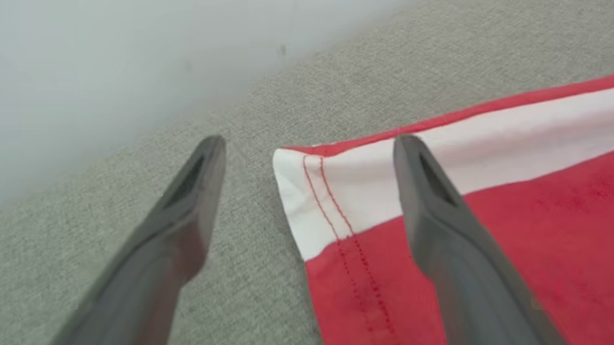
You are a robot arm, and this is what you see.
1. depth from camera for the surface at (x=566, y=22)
Roughly 21.8 cm.
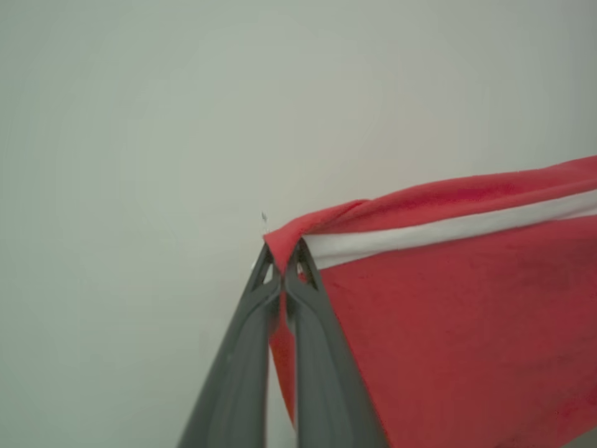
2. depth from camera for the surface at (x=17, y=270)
Roughly 19.2 cm.
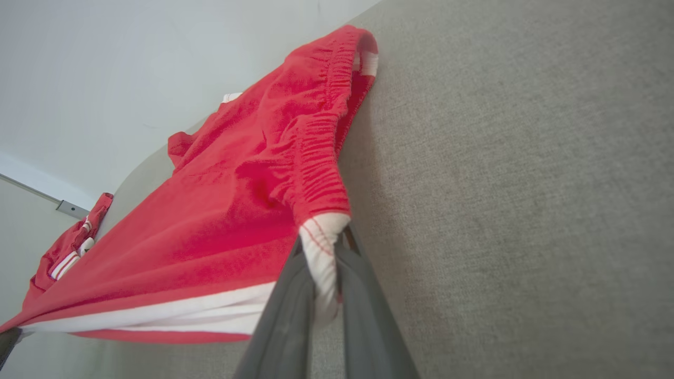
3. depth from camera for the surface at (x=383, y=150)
Roughly 15.9 cm.
